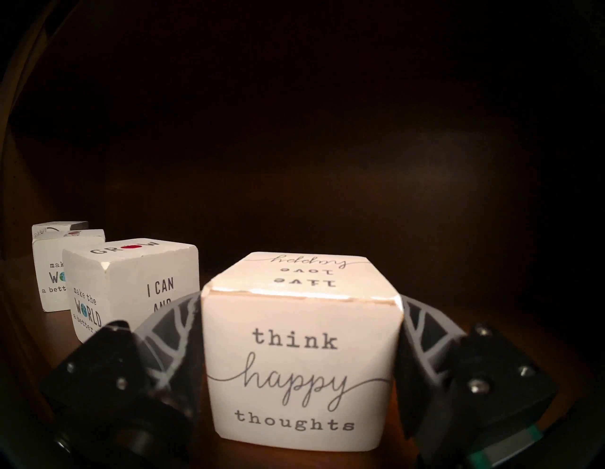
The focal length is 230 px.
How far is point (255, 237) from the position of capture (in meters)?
0.38

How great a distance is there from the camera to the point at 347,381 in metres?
0.08

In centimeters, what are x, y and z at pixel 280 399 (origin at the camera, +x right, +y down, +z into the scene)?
(-0.7, 6.5, 8.2)

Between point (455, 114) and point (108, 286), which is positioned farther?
point (455, 114)

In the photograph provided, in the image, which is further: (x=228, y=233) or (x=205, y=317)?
(x=228, y=233)

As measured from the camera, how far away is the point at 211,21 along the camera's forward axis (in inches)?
7.39

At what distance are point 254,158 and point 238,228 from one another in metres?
0.12

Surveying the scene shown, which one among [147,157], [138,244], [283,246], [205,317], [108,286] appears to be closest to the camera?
[205,317]

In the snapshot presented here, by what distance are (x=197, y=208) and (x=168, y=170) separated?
0.11 meters

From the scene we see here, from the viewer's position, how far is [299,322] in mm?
79

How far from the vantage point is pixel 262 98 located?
0.35m

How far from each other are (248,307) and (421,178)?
287 millimetres

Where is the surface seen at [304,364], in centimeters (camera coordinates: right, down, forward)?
(0.2, 4.8, 8.0)

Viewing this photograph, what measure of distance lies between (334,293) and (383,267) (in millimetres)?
253

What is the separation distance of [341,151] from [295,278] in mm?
264

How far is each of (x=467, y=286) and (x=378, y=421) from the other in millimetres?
268

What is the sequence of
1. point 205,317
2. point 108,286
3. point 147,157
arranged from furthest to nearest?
point 147,157
point 108,286
point 205,317

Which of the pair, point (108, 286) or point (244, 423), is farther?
point (108, 286)

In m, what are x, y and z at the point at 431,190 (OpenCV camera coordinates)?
(0.170, -0.051, 0.282)

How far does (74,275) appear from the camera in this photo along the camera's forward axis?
0.13m

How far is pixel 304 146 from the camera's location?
1.109 feet

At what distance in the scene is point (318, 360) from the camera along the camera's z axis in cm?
7.9

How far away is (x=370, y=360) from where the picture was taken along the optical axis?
0.257 feet
